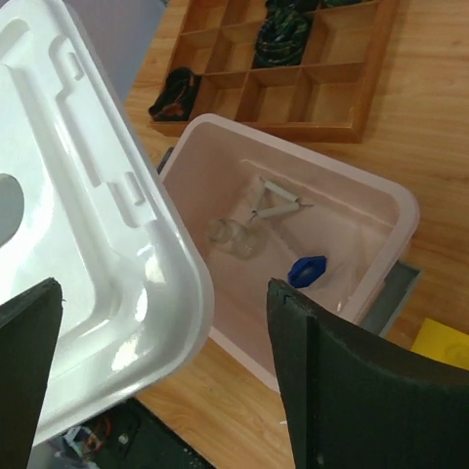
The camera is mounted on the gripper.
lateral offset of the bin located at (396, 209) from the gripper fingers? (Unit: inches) right by 7.7 in
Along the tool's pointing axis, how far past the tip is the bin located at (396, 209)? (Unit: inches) 6.9 in
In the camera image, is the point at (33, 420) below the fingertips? yes
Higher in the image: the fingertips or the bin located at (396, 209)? the bin located at (396, 209)
